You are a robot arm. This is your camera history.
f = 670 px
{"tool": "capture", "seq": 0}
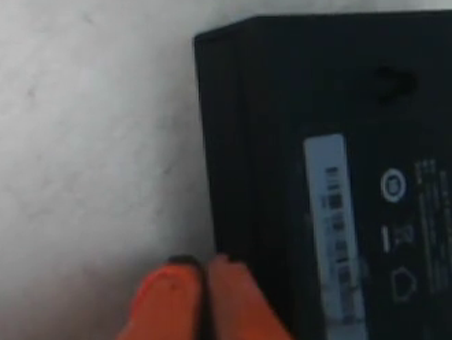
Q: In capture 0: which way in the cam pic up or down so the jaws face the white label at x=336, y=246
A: Up.
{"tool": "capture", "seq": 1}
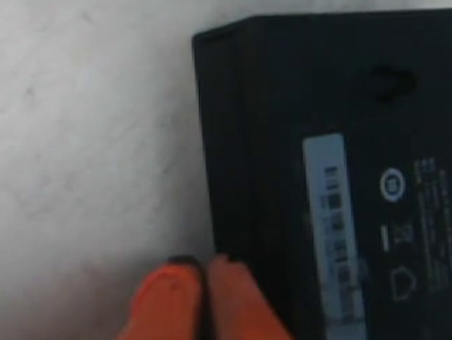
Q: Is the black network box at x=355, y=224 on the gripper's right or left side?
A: Right.
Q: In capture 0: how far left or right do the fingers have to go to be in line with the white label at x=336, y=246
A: Right 2 cm.
